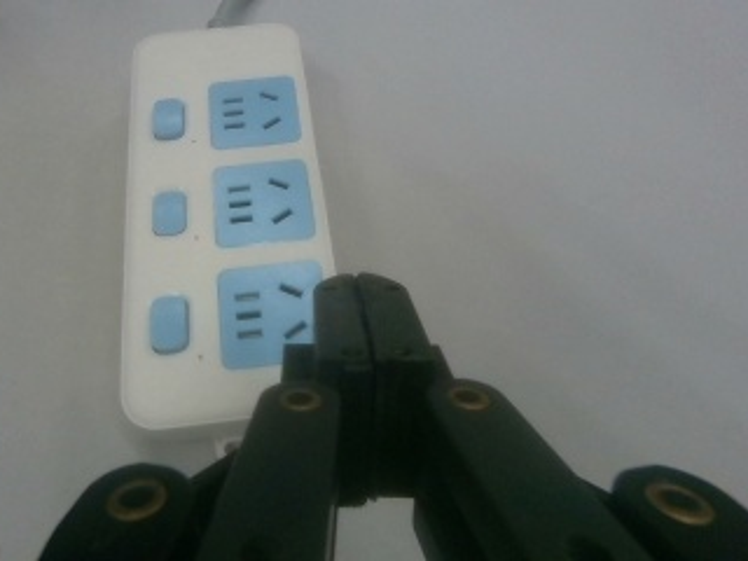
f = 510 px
viewer distance to the white power strip	7 inches.
camera range to the small blue button at x=167, y=309	6 inches.
